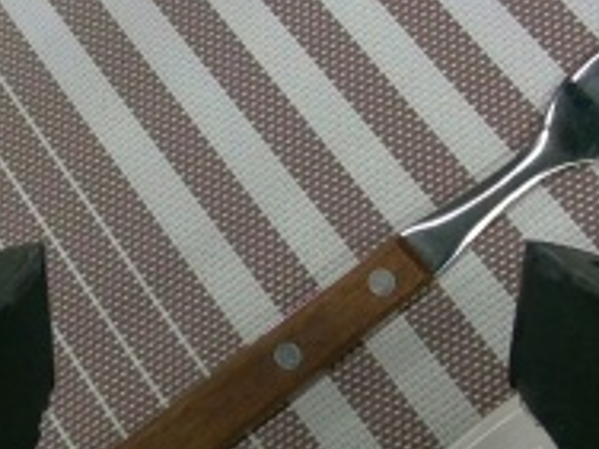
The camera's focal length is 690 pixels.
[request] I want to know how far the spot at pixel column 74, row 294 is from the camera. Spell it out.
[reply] seven inches
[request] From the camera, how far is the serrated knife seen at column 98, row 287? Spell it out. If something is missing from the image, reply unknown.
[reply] unknown
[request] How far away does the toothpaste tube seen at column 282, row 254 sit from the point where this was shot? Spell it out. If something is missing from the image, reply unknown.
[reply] unknown
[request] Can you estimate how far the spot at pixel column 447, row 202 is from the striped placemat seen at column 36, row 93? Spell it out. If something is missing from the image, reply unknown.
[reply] four inches
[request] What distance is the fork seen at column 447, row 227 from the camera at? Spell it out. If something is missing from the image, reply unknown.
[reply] seven inches
